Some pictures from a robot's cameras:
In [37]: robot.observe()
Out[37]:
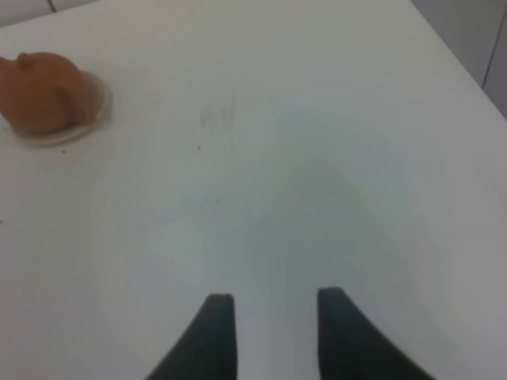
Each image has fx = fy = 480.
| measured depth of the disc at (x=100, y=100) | 538 millimeters |
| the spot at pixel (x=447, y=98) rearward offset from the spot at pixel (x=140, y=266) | 63 millimeters |
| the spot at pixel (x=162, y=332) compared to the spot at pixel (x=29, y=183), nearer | the spot at pixel (x=162, y=332) |
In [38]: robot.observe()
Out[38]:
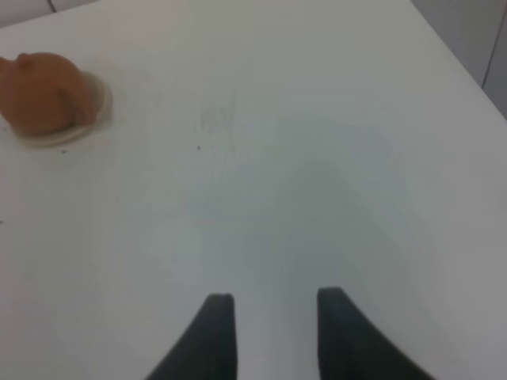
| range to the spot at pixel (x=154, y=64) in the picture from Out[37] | 577 millimeters |
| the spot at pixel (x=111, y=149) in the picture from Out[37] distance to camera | 499 millimeters |
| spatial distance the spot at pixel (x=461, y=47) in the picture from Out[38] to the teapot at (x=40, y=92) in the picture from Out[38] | 1012 millimeters |
